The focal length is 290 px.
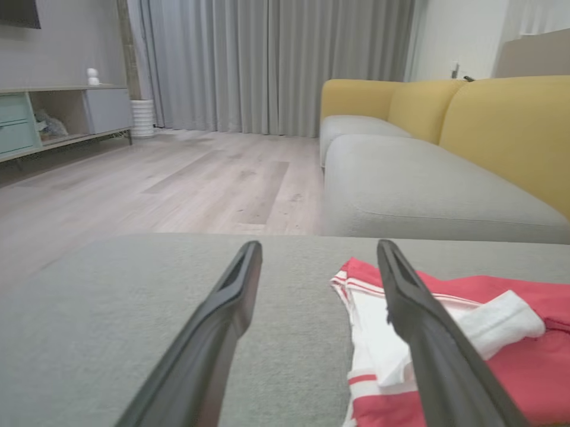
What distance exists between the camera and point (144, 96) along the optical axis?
135.52 inches

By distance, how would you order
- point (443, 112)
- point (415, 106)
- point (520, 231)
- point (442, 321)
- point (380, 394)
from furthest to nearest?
point (415, 106), point (443, 112), point (520, 231), point (380, 394), point (442, 321)

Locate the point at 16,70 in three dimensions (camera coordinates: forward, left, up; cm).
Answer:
(199.1, 172.3, 91.8)

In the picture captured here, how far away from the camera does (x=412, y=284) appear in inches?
3.10

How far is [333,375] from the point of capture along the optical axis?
205mm

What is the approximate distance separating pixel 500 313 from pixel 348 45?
11.730 ft

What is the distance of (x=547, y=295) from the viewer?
242mm

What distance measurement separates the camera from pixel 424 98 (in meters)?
1.73

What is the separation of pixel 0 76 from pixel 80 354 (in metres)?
2.48

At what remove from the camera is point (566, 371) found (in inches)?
6.85

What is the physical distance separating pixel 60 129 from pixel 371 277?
2.58m

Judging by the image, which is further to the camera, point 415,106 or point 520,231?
point 415,106

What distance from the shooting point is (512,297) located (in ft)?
0.65

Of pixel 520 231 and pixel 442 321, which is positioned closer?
pixel 442 321

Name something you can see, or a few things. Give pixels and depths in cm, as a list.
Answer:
- garment [560, 350]: 19.5 cm

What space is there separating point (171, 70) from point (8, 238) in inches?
112.73

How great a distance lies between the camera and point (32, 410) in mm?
194

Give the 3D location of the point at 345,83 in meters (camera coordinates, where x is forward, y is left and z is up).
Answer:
(2.673, -0.558, 1.198)
